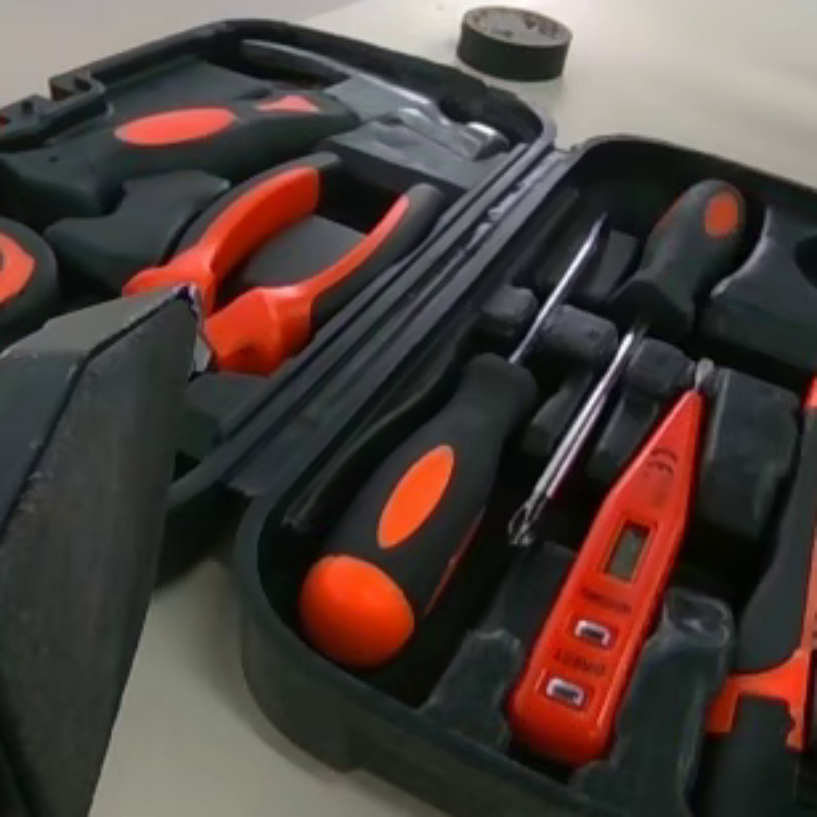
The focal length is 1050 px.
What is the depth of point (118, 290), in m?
0.257
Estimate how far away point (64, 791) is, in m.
0.070
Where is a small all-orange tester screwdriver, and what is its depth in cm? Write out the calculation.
Location: (576, 677)
Edges: (581, 544), (668, 576)
Apparent span = √((668 - 581)² + (576 - 544)²) = 93 px
Physical span ≈ 1.8 cm
Distance from the camera = focal length × physical span / apparent span = 1050 × 1.8 / 93 = 20.3 cm
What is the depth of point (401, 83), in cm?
39.1
